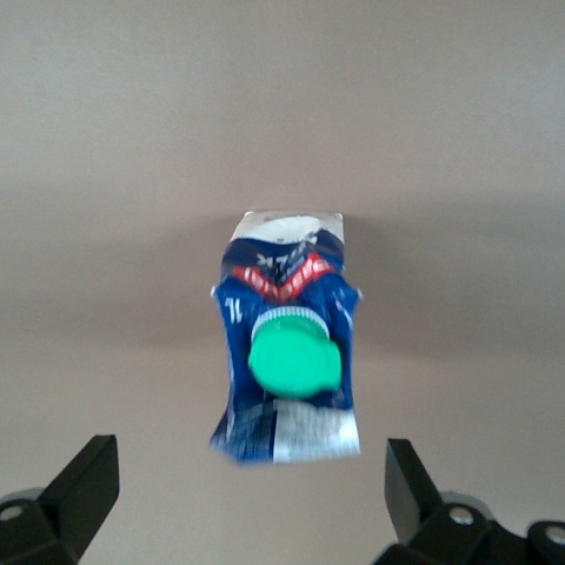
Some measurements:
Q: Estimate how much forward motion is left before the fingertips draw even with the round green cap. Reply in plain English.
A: The round green cap lies ahead of the gripper tips, along the gripper axis, by 1.4 cm.
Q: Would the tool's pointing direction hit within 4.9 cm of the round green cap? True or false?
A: True.
